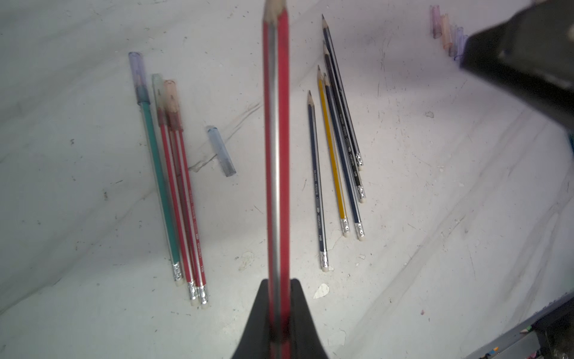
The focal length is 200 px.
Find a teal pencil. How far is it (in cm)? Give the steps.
Pixel: (136, 61)
Edge pixels: (134, 52), (179, 283)
Apparent size = √((179 − 134)² + (283 − 52)²) = 235 px
Physical size ≈ 20.9 cm
Depth = focal length × physical size ÷ apparent size = 200 × 20.9 ÷ 235 = 17.8 cm
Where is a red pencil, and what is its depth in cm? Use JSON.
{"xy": [276, 18], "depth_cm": 4.9}
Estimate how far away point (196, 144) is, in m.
0.20
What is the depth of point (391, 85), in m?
0.27
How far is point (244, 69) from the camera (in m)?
0.22
